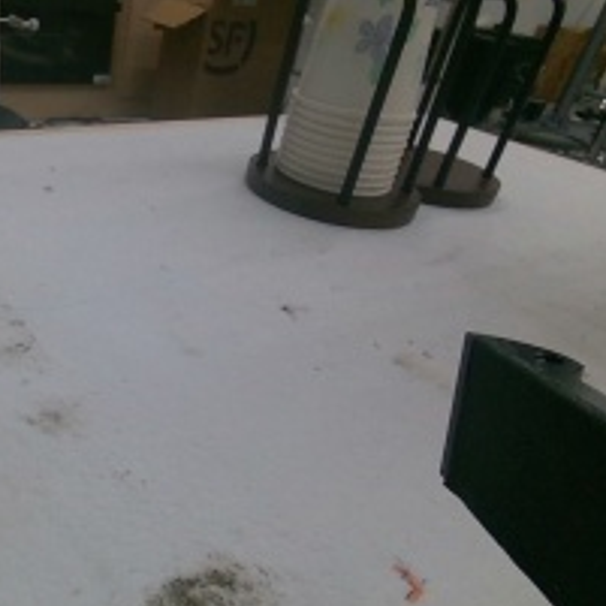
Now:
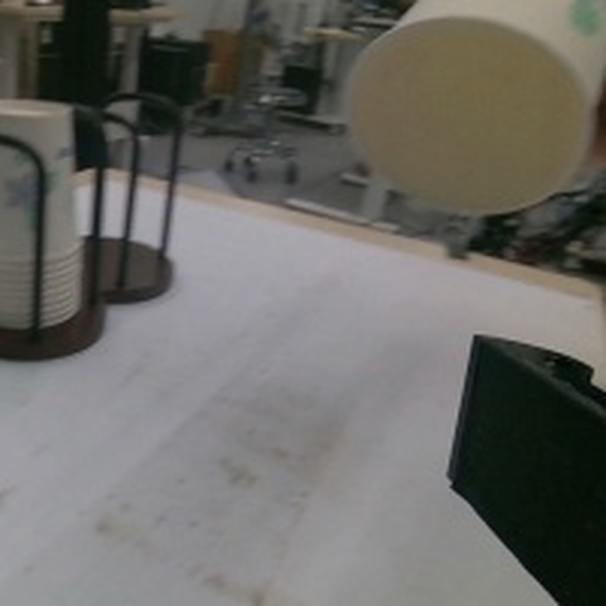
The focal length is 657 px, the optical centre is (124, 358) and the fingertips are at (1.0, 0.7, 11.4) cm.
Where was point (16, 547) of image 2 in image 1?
[307, 349]
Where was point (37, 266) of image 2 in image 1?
[369, 125]
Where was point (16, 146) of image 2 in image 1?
out of view
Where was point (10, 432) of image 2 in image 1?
[307, 268]
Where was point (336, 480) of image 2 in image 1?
out of view
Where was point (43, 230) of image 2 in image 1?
[387, 85]
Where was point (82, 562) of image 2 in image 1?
[373, 379]
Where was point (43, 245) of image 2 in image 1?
[382, 102]
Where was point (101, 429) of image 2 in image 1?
[403, 290]
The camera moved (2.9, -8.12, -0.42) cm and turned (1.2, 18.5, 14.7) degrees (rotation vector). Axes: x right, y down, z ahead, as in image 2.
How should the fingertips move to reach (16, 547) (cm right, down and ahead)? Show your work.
In image 1: (307, 349)
Lens distortion: small
Without the rotation = (307, 349) rotated by (-1.2, -18.5, -14.7) degrees = (86, 345)
Parallax in y = 345 - 547 = -202 px
Pixels from centre = 345 - 358 = -13 px
Depth = (focal length × move down - pixels from centre × move ahead) / parallax = (657 × (-8.12) - (-13) × (-0.42)) / (-202) = (-5334.84 - 5.46) / (-202) = -5340.3 / (-202) = 26.4 cm
Right of the camera = (x - centre x) × depth / focal length = (16 - 124) × 26.4 / 657 = -4.3 cm
Down from the camera = (y - centre y) × depth / focal length = (547 - 358) × 26.4 / 657 = 7.6 cm
Offset = (right, down, depth) - fingertips = (-4.3, 7.6, 26.4) - (1.0, 0.7, 11.4) = (-5.3, 6.9, 15.0) cm
Between the fingers? no
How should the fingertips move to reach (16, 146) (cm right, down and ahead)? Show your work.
In image 1: out of view, so can't triangulate
Depth ≈ 33.5 cm
Right of the camera = (x - centre x) × depth / focal length = (16 - 124) × 33.5 / 657 = -5.5 cm
Down from the camera = (y - centre y) × depth / focal length = (146 - 358) × 33.5 / 657 = -10.8 cm
Offset = (right, down, depth) - fingertips = (-5.5, -10.8, 33.5) - (1.0, 0.7, 11.4) = (-6.5, -11.5, 22.1) cm
Between the fingers? no
